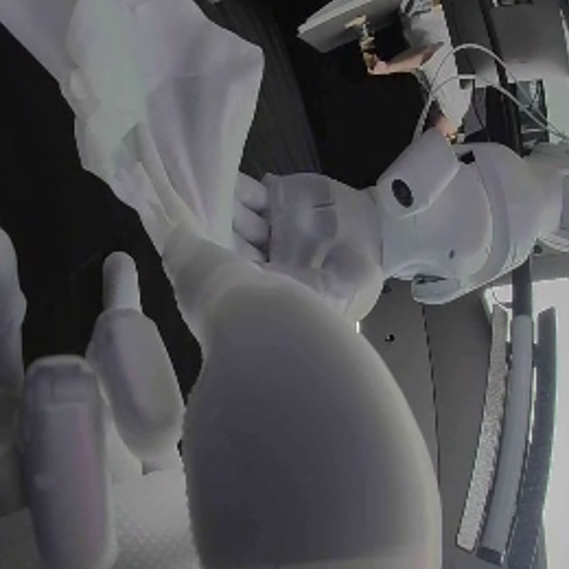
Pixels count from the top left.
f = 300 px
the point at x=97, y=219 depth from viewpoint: 56 centimeters
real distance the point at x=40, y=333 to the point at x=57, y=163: 29 centimeters
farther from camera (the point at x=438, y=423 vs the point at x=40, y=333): the point at x=438, y=423
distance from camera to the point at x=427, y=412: 159 centimeters
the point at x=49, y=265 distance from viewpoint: 44 centimeters
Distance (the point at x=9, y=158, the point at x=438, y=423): 195 centimeters
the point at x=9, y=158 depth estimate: 37 centimeters
